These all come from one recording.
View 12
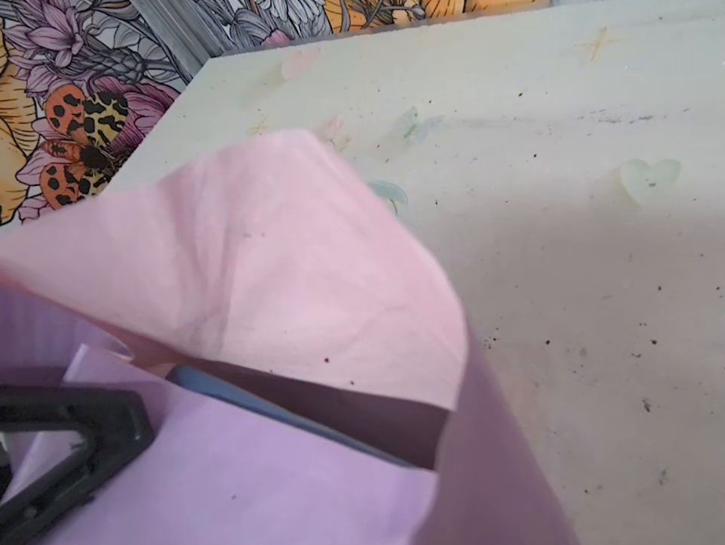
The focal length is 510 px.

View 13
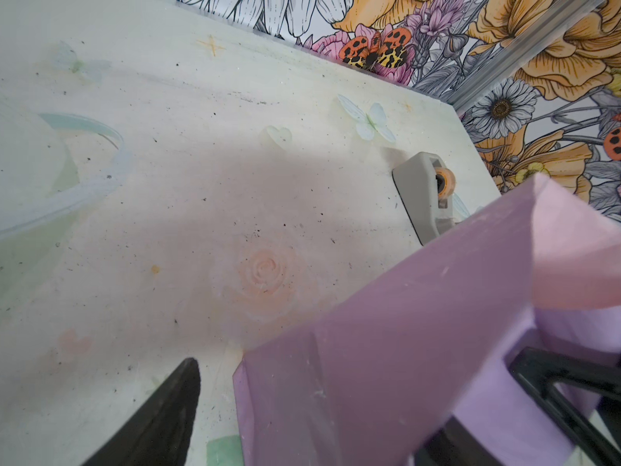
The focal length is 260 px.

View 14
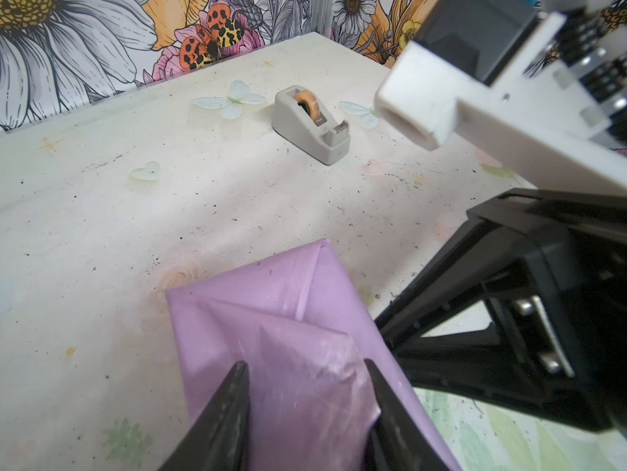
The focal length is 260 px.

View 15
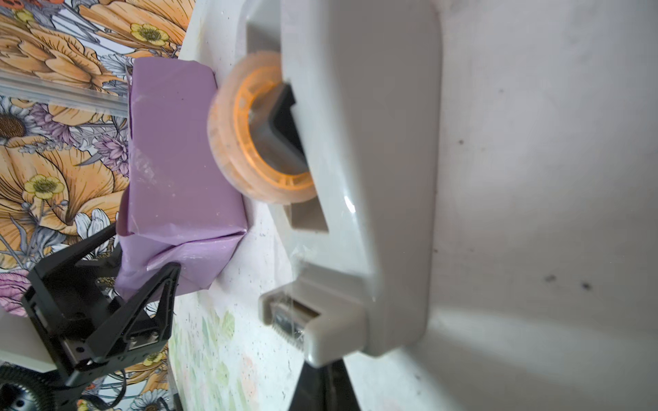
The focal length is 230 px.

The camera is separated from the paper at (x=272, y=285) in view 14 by 11.7 cm.
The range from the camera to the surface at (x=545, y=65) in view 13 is 57.0 cm.
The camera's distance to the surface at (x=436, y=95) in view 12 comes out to 43.2 cm.
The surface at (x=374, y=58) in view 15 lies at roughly 5.8 cm from the camera.
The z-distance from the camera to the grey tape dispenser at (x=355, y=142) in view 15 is 5.7 cm.
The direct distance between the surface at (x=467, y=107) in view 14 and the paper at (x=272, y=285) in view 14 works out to 9.7 cm.
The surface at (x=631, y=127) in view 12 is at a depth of 30.2 cm.
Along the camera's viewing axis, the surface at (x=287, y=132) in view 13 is 31.8 cm out.
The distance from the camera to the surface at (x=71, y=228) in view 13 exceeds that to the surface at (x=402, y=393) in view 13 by 9.8 cm.
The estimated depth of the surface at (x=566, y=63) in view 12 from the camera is 37.0 cm.
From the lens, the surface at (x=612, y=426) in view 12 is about 20.5 cm away.
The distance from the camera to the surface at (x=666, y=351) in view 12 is 21.1 cm.
